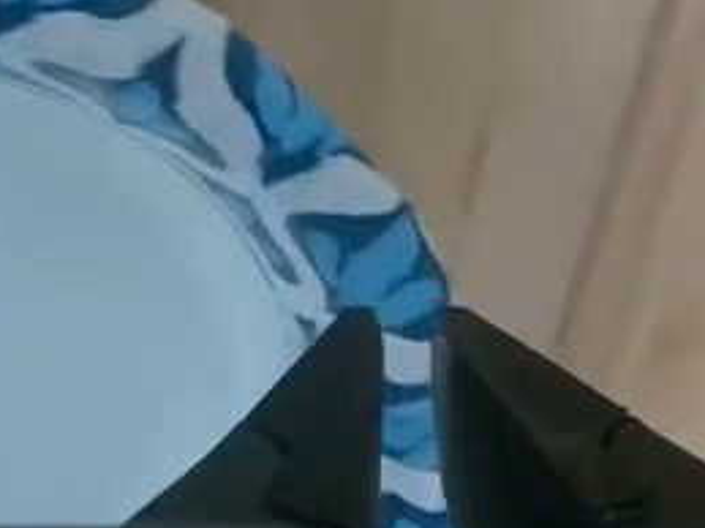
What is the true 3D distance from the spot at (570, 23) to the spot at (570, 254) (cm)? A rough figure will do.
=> approximately 5 cm
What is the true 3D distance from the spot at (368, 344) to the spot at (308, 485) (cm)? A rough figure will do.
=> approximately 3 cm
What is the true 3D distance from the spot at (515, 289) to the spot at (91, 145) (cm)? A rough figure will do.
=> approximately 9 cm
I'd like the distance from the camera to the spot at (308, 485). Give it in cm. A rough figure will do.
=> approximately 6 cm
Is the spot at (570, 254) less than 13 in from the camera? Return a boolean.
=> true
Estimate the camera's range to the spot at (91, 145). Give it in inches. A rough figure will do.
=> approximately 6 in
